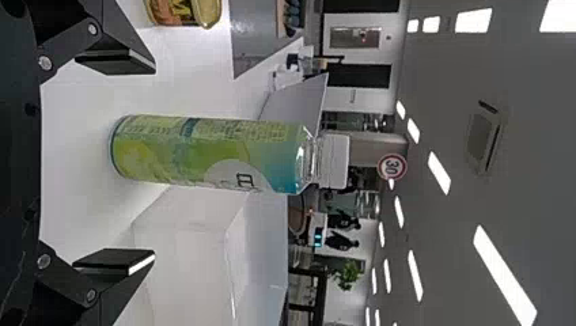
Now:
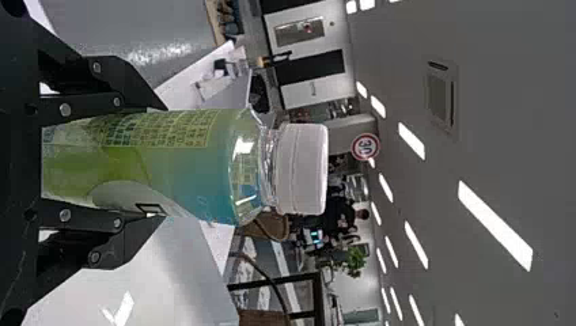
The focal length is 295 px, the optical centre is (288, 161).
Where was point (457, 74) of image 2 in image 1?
[506, 119]
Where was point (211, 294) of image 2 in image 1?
[273, 258]
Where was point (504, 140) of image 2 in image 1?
[537, 197]
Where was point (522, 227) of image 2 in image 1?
[531, 287]
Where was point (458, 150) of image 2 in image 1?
[485, 194]
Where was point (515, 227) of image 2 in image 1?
[524, 285]
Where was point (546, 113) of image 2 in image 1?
out of view
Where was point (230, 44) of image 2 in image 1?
[300, 40]
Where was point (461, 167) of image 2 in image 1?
[483, 212]
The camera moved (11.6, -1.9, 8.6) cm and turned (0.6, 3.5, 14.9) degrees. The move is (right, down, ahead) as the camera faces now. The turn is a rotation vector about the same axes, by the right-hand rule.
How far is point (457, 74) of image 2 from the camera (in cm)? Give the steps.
In image 1: (506, 119)
Lens distortion: small
Corrected for the turn = (506, 119) rotated by (-0.6, -3.5, -14.9) degrees = (462, 74)
Shift in x = 462 - 457 = 5 px, too small to triangulate
Depth by eye ≈ 337.7 cm
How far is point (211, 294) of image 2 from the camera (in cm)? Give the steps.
In image 1: (273, 258)
Lens distortion: small
Corrected for the turn = (273, 258) rotated by (-0.6, -3.5, -14.9) degrees = (281, 265)
Shift in x = 281 - 211 = 70 px
Pixels from centre = 281 - 288 = -7 px
Depth = (focal length × move right - pixels from centre × move ahead) / shift = (295 × 11.6 - (-7) × 8.6) / 70 = (3422 - (-60.2)) / 70 = 3482.2 / 70 = 49.7 cm
